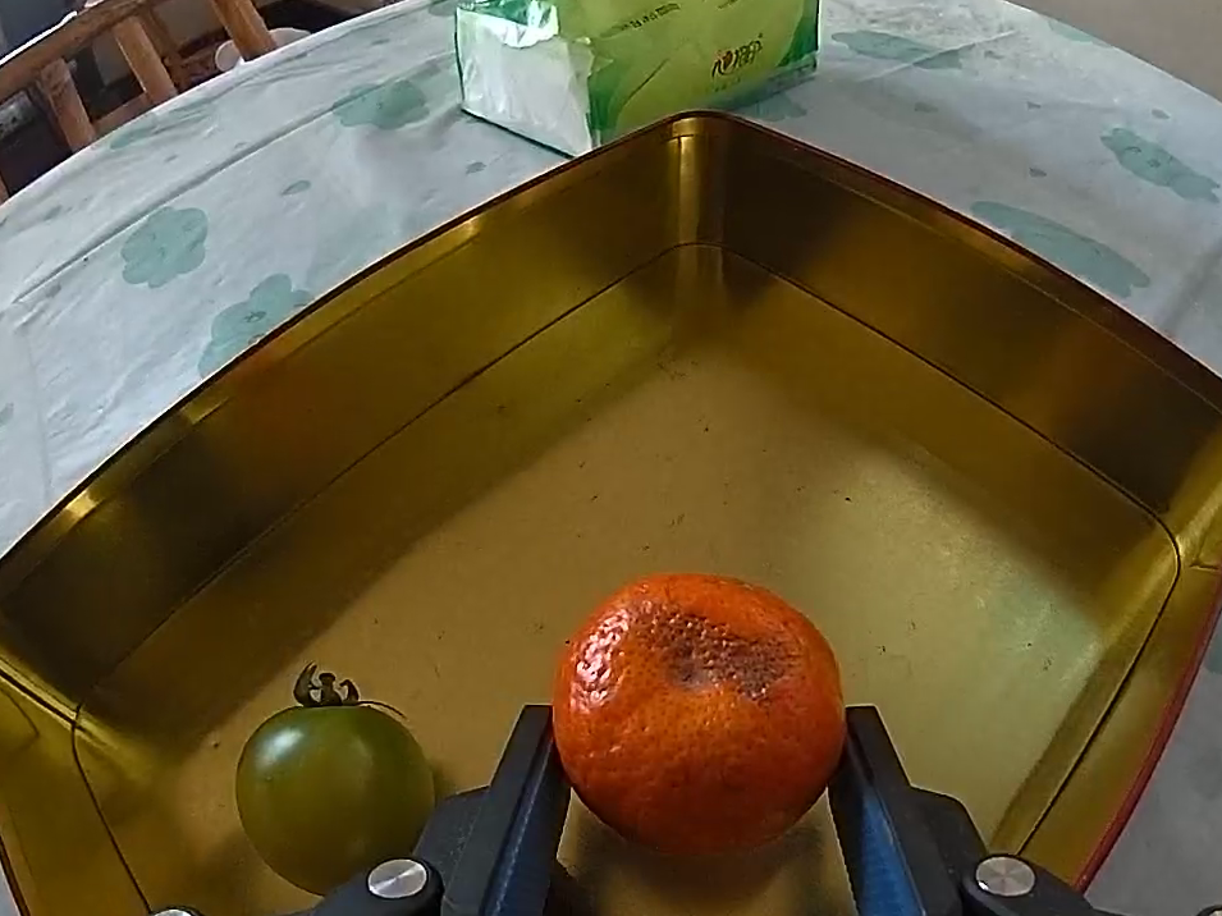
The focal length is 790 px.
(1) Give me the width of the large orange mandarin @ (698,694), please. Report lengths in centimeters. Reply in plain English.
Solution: I'd say 4.0 cm.
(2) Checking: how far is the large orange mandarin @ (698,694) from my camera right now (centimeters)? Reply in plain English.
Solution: Close to 10.0 cm.
